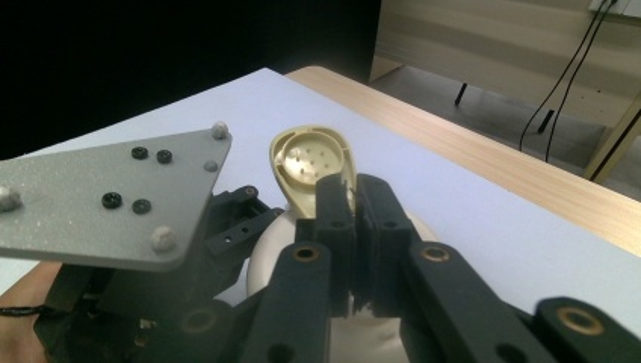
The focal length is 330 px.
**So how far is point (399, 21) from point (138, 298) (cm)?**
roughly 153.7 centimetres

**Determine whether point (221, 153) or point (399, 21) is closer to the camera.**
point (221, 153)

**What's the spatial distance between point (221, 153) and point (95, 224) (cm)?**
roughly 4.4 centimetres

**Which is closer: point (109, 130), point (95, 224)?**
point (95, 224)

